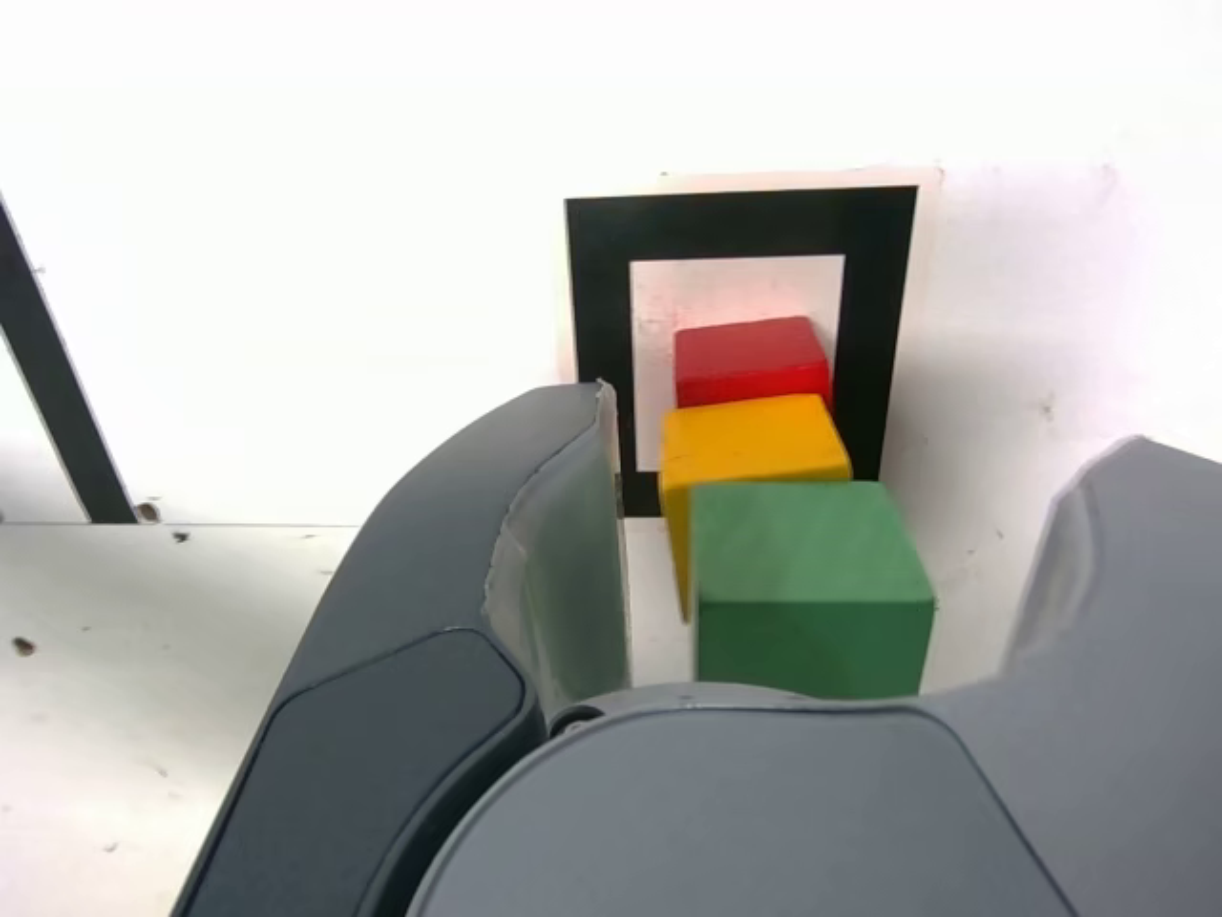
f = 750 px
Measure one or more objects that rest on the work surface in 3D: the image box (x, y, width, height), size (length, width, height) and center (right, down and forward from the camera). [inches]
red block: [674, 317, 157, 90], [1.6, 0.5, 1.5], [1.5, -1.1, 8.2] in

